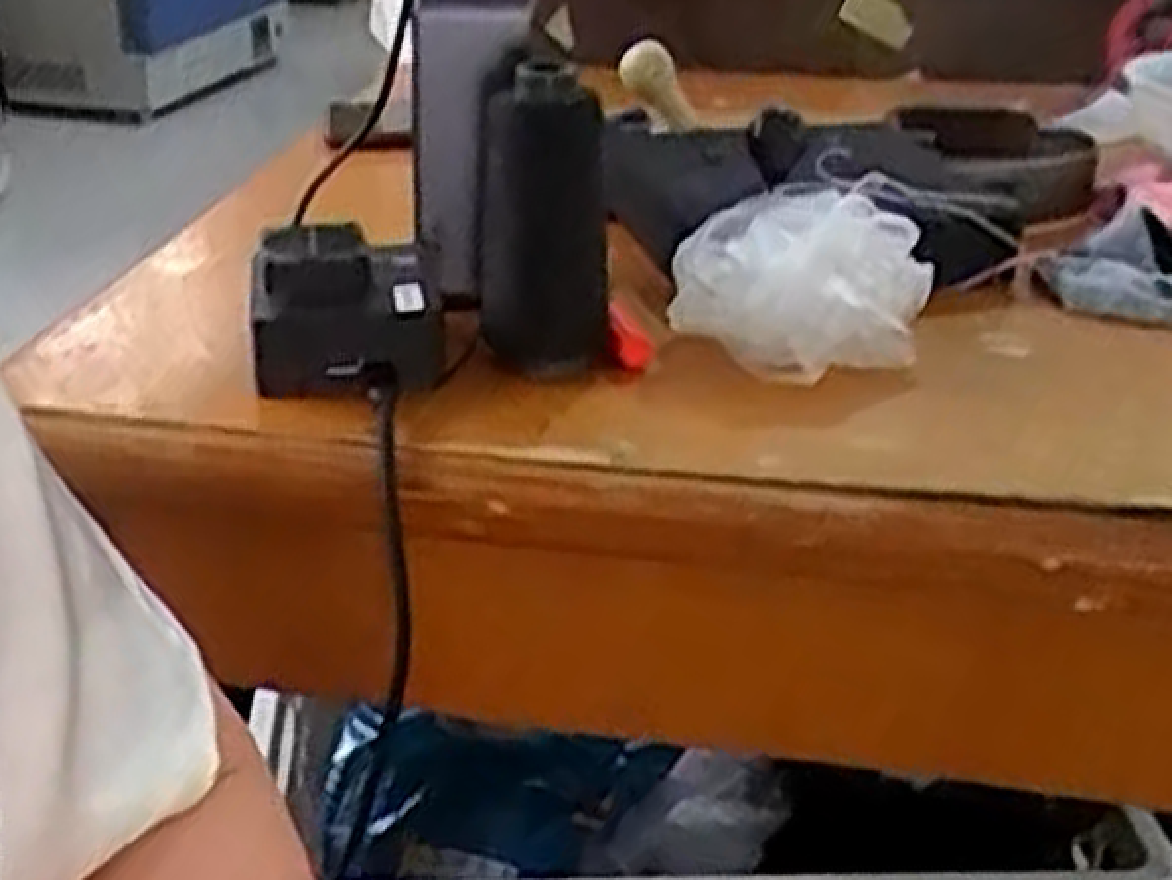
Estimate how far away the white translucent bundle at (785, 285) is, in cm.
56.4
